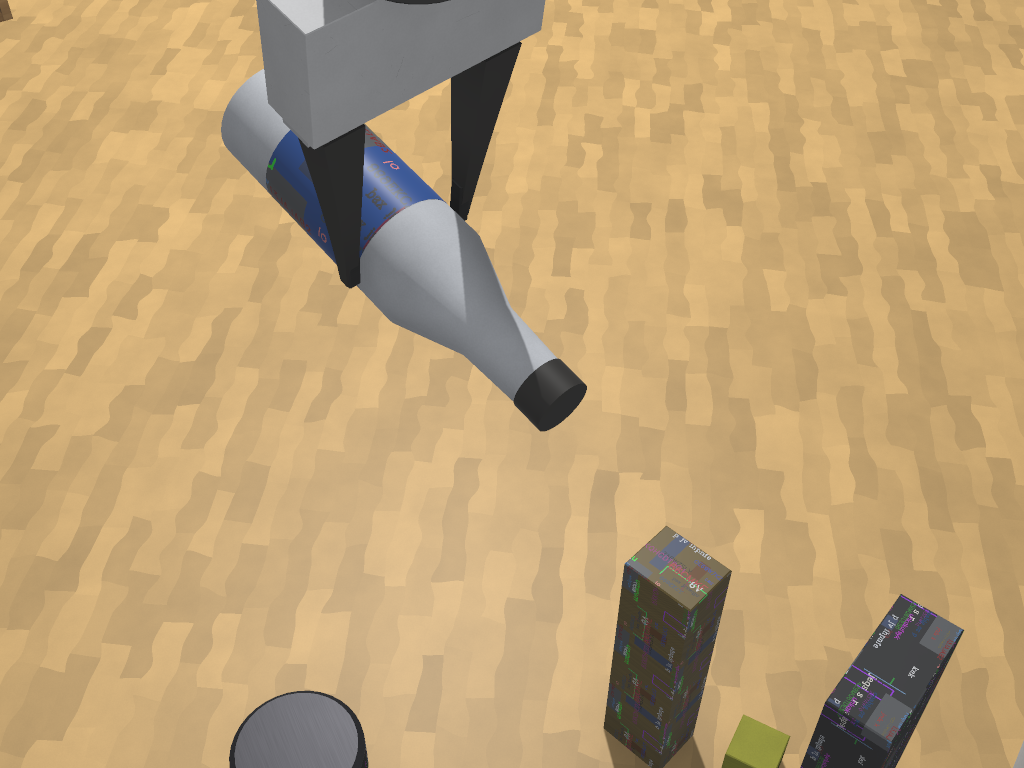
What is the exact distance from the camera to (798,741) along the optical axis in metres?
0.771

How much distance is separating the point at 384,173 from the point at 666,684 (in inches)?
13.53

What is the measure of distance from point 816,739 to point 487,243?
64.9 cm

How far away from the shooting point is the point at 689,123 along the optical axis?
131.8cm

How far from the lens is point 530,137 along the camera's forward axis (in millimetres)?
1294

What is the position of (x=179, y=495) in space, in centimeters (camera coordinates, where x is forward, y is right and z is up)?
(91.8, -26.4, -8.9)

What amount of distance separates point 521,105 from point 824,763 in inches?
35.26

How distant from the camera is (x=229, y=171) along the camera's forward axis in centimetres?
124.1

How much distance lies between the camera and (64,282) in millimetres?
1106

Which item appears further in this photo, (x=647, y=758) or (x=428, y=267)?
(x=647, y=758)

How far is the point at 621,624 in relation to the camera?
68.6cm

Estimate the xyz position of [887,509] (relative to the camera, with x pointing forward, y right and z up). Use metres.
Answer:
(0.915, 0.297, -0.099)

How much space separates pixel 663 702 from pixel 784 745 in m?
0.096

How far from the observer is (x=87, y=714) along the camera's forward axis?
781 mm

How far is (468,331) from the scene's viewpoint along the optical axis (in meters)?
0.534

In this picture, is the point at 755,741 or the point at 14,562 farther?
the point at 14,562

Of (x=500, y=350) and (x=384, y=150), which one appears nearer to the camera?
(x=500, y=350)
